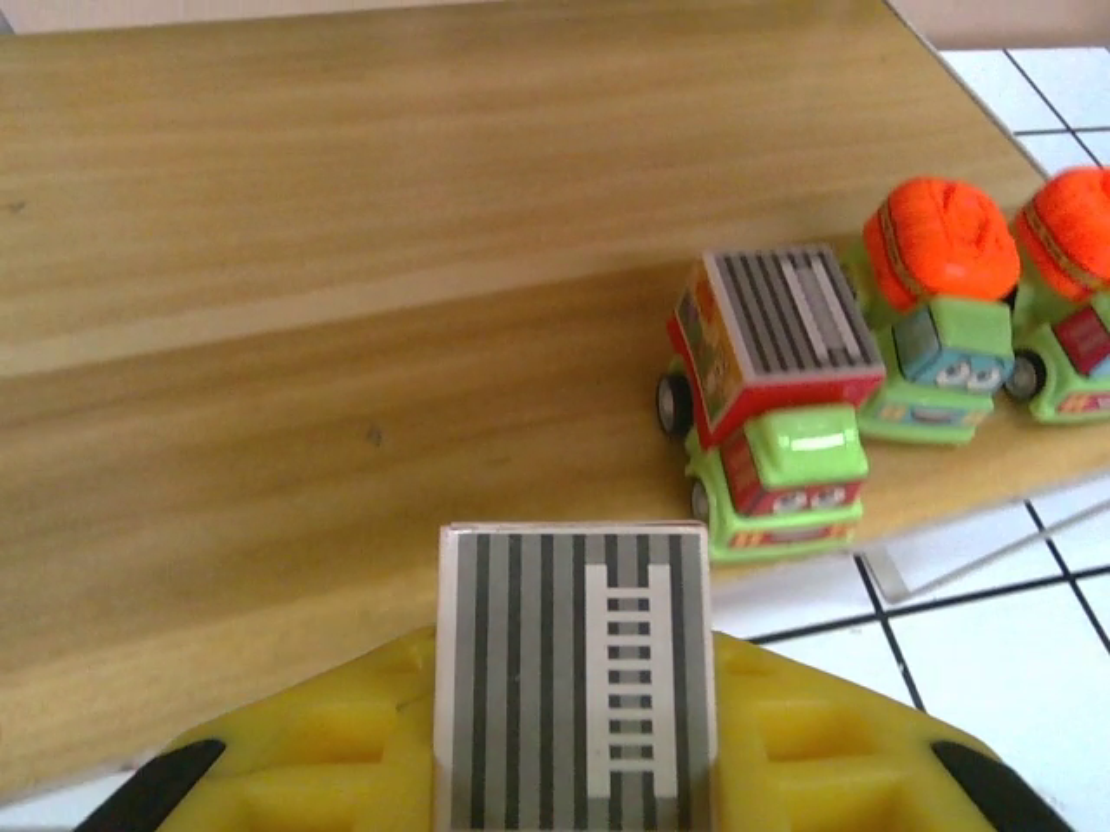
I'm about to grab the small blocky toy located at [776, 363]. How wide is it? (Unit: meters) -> About 0.041 m, judging by the image.
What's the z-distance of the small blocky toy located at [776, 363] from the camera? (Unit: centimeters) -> Looks like 11.4 cm.
